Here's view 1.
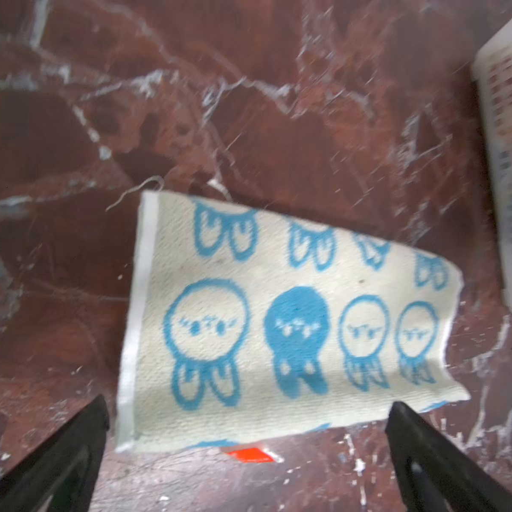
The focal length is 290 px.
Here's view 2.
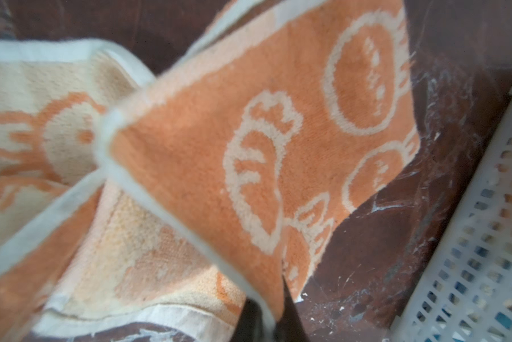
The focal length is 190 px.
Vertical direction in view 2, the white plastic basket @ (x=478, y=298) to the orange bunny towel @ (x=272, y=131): up.
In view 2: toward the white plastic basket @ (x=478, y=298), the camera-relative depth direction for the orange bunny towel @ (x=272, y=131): farther
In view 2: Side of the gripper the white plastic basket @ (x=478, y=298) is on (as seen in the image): right
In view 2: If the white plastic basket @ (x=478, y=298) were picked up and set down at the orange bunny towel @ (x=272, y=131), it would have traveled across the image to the left.
